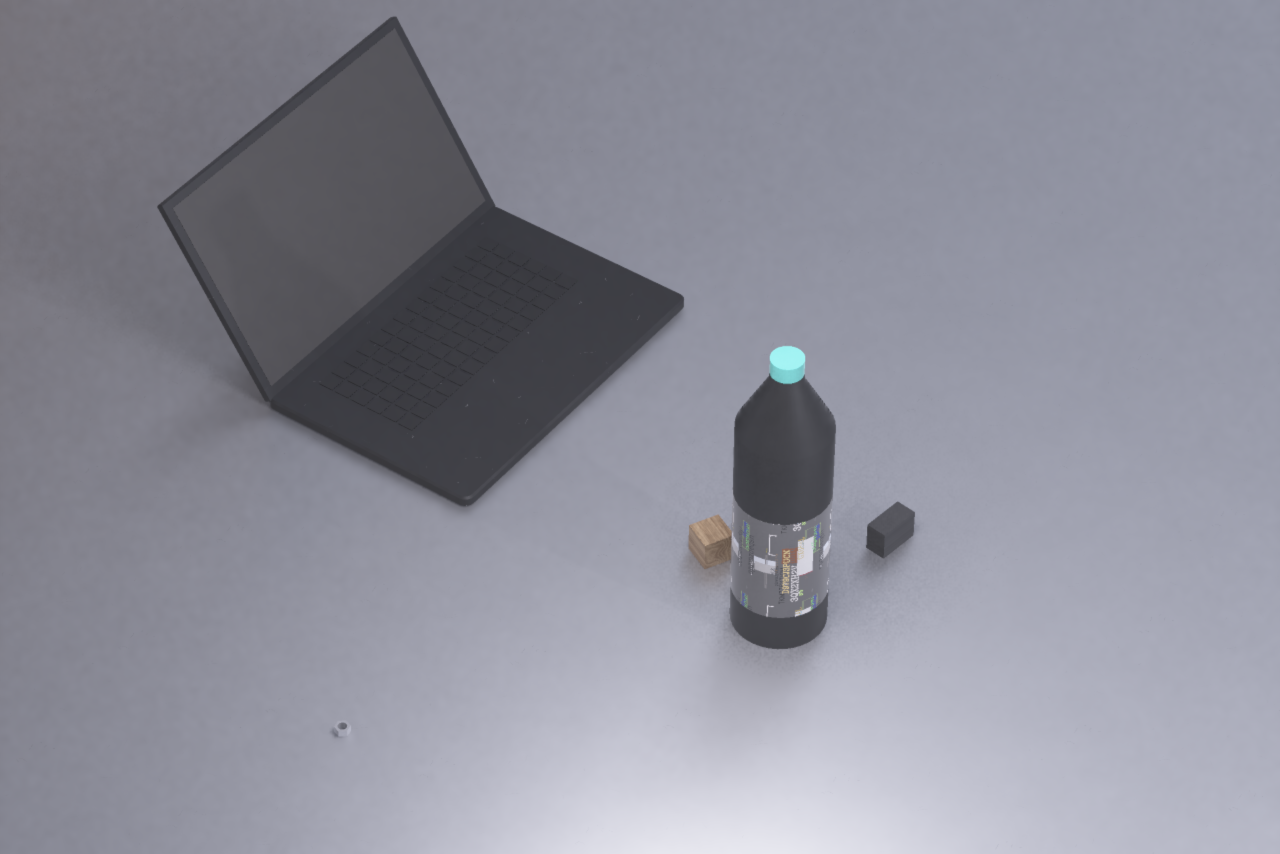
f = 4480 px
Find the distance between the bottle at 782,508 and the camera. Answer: 3.89 metres, roughly.
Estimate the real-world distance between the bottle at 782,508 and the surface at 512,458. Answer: They're about 0.37 metres apart.
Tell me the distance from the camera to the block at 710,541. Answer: 4.06 metres, roughly.
